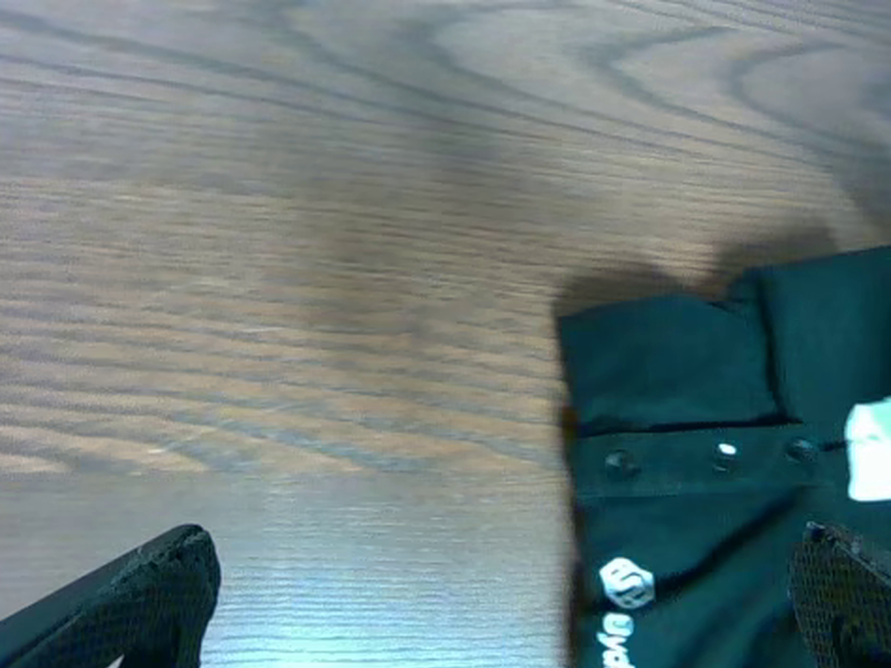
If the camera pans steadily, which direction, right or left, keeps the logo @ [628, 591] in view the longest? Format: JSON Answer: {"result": "right"}
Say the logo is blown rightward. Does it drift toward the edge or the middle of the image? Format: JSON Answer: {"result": "the edge"}
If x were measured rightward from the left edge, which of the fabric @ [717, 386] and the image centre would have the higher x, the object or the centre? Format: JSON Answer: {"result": "the object"}
